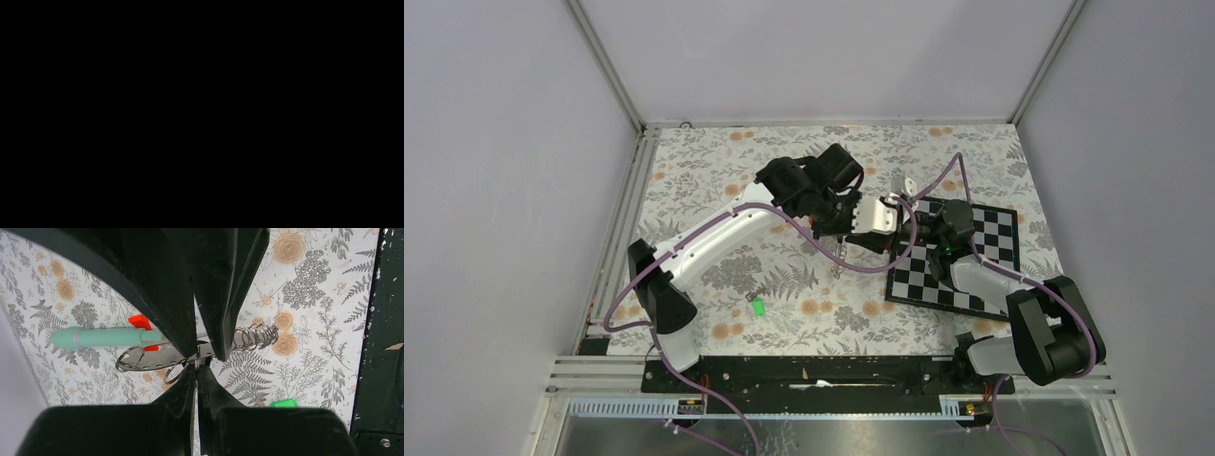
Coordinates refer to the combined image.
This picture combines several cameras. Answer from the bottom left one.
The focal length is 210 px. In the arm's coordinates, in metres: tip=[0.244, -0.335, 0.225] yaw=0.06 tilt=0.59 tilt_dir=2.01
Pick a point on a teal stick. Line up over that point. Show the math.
Teal stick: pixel (95, 336)
Where the gripper would land: (231, 316)
Error right in the picture ~ -0.250 m
Error up in the picture ~ -0.046 m
Picture right, in the arm's axes = (cos(yaw), sin(yaw)) = (cos(0.06), sin(0.06)) = (0.998, 0.060)
Picture up, in the arm's axes = (-sin(yaw), cos(yaw)) = (-0.060, 0.998)
Move = error right * picture right + error up * picture up = -0.250 * (0.998, 0.060) + (-0.046) * (-0.060, 0.998) = (-0.247, -0.061) m
Goal = tip + move = (0.244, -0.335) + (-0.247, -0.061) = (-0.003, -0.396) m
Distance to move = sqrt((-0.247)**2 + (-0.061)**2) = 0.254 m
Already lined up (within 0.02 m)? 0.254 >= 0.02, so no
